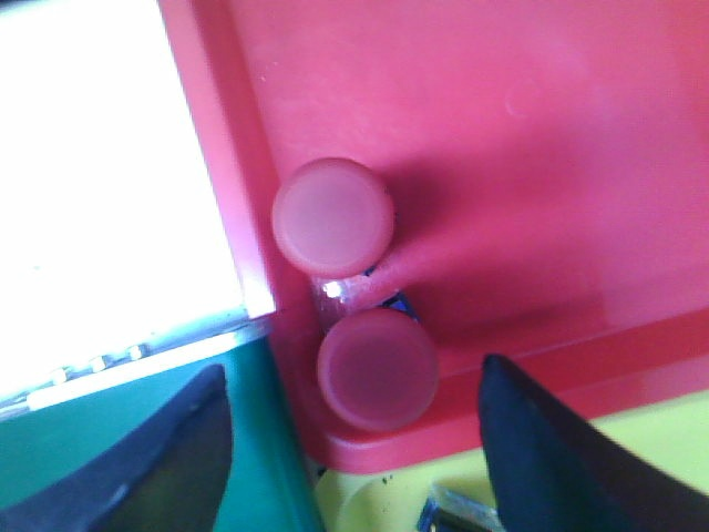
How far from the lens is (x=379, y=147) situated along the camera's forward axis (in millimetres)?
243

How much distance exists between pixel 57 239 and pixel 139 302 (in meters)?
0.047

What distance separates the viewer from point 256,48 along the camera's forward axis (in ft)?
0.798

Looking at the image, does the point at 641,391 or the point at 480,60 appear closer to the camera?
the point at 641,391

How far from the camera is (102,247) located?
0.823ft

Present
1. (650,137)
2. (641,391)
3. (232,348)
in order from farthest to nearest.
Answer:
(650,137) > (641,391) > (232,348)

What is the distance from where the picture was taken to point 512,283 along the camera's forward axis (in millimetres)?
240

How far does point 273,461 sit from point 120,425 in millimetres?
51

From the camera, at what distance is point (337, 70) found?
243mm

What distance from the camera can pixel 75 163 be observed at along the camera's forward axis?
0.251 m

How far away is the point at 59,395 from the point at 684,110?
0.876 feet

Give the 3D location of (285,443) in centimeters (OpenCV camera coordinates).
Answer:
(-2.2, 6.3, 18.2)

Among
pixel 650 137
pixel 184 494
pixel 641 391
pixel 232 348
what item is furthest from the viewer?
pixel 650 137

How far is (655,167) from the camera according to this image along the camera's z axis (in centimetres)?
23.6

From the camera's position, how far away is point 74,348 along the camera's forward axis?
9.94 inches

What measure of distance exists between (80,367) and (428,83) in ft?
0.667

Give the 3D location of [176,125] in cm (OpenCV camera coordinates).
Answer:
(-7.9, -5.8, 24.8)

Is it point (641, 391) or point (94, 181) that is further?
point (94, 181)

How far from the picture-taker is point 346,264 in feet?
0.551

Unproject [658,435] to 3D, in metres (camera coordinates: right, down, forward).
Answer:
(0.132, 0.078, 0.236)

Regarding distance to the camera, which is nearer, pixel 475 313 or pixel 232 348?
pixel 232 348

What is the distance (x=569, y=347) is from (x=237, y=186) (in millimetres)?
155

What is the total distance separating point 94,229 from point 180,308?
0.053 meters
